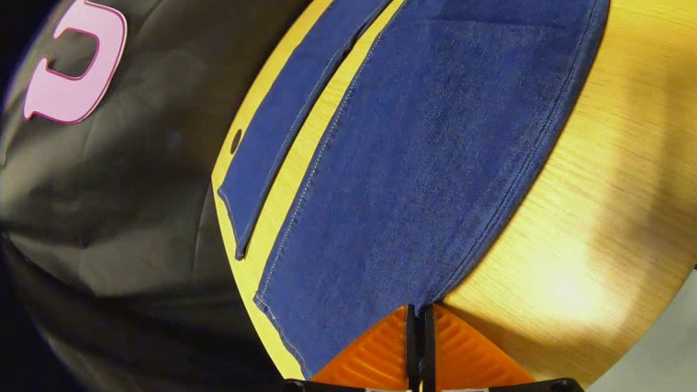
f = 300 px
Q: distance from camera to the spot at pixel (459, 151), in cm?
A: 14.2 centimeters.
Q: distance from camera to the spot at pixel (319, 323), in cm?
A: 20.4 centimeters.
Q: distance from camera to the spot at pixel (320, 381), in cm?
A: 8.0 centimeters.
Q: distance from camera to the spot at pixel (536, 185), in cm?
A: 10.6 centimeters.
